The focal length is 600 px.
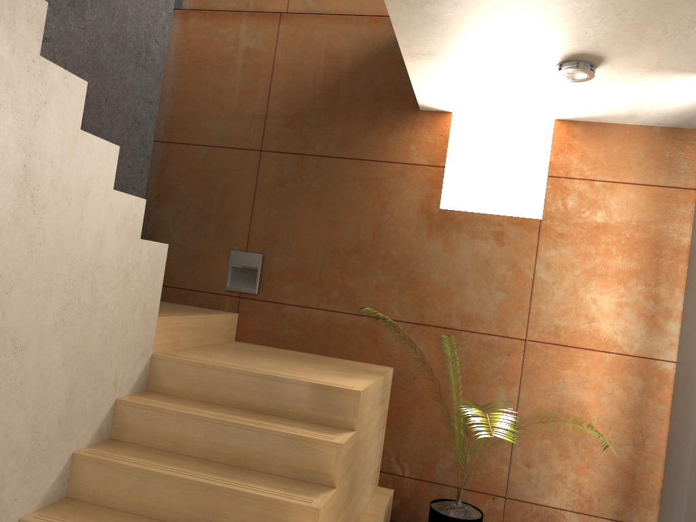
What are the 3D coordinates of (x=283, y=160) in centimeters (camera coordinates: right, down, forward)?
(-42, -65, 392)

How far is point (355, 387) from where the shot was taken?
277 cm

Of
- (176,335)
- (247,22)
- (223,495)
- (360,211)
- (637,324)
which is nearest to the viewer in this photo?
(223,495)

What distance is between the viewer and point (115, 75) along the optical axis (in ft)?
12.0

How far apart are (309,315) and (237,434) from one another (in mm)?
1341

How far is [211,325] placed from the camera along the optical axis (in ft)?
11.6

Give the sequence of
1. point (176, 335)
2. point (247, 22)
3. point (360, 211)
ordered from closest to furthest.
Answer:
point (176, 335)
point (360, 211)
point (247, 22)

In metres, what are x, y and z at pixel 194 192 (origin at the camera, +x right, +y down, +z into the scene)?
(-1.03, -0.46, 4.05)

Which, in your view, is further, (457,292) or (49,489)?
(457,292)

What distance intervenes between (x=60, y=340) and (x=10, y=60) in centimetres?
101

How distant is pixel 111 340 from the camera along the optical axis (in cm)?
260

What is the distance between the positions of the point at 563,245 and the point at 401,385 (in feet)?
4.16

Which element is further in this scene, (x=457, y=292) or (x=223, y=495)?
(x=457, y=292)

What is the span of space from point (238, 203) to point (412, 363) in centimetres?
153

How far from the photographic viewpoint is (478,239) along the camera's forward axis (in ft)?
11.9

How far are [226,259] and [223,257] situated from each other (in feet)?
0.09

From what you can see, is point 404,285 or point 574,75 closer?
point 574,75

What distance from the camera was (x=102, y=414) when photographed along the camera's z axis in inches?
102

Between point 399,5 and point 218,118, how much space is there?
1950mm

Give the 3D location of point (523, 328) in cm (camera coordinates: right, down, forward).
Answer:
(102, 40, 352)

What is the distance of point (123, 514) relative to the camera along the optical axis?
2.34 meters

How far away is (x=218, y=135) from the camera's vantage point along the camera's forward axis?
4.04 metres

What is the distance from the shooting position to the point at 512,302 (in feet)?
11.6
